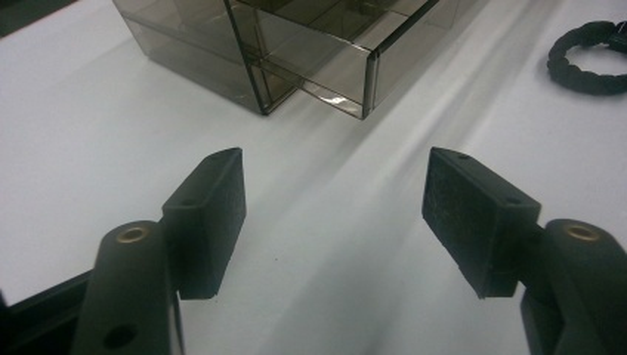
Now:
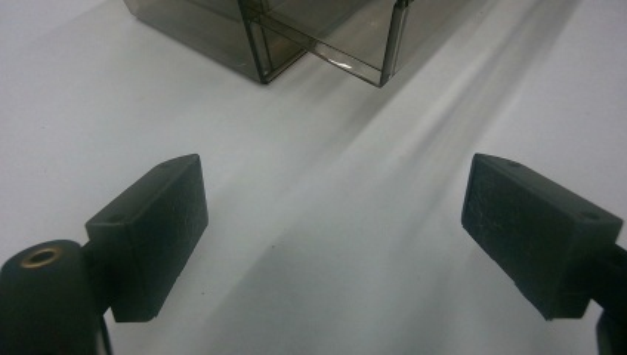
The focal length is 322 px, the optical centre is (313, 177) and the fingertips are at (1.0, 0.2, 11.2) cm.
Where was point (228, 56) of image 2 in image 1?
[229, 89]
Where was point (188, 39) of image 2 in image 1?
[196, 76]
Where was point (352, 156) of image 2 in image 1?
[343, 178]
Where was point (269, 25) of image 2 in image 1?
[267, 68]
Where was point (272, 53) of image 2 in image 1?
[271, 89]
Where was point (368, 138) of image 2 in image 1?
[357, 162]
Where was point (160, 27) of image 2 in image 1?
[170, 66]
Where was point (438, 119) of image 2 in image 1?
[418, 142]
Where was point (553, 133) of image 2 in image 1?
[519, 151]
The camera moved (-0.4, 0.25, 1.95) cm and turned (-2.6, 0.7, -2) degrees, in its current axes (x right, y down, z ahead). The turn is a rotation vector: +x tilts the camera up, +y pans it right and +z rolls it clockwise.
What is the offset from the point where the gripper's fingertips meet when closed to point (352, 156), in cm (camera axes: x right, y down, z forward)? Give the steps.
Match in image 1: (343, 178)
Lens distortion: small
With the camera's turn undone = (343, 178) rotated by (2.6, -0.7, 2) degrees = (339, 164)
Parallax in x = 339 − 352 = -13 px
Pixels from centre = 339 − 313 = 26 px
Depth = (focal length × move right − pixels from centre × move ahead) / parallax = (322 × (-0.4) − 26 × 1.95) / (-13) = (-128.8 − 50.7) / (-13) = -179.5 / (-13) = 13.8 cm
Right of the camera = (x − centre x) × depth / focal length = (352 − 313) × 13.8 / 322 = 1.7 cm
Down from the camera = (y − centre y) × depth / focal length = (156 − 177) × 13.8 / 322 = -0.9 cm
From the fingertips = (right, down, depth) − fingertips = (1.7, -0.9, 13.8) − (1.0, 0.2, 11.2) = (0.7, -1.1, 2.6) cm
Between the fingers? no
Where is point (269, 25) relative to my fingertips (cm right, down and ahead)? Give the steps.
Match in image 1: (267, 68)
Lens distortion: small
With the camera's turn undone = (267, 68) rotated by (2.6, -0.7, 2) degrees = (266, 50)
Parallax in y = 50 − 25 = 25 px
Pixels from centre = 50 − 177 = -127 px
Depth = (focal length × move down − pixels from centre × move ahead) / parallax = (322 × 0.25 − (-127) × 1.95) / 25 = (80.5 − (-247.65)) / 25 = 328.15 / 25 = 13.1 cm
Right of the camera = (x − centre x) × depth / focal length = (269 − 313) × 13.1 / 322 = -1.8 cm
Down from the camera = (y − centre y) × depth / focal length = (25 − 177) × 13.1 / 322 = -6.2 cm
From the fingertips = (right, down, depth) − fingertips = (-1.8, -6.2, 13.1) − (1.0, 0.2, 11.2) = (-2.8, -6.4, 1.9) cm
Between the fingers? no
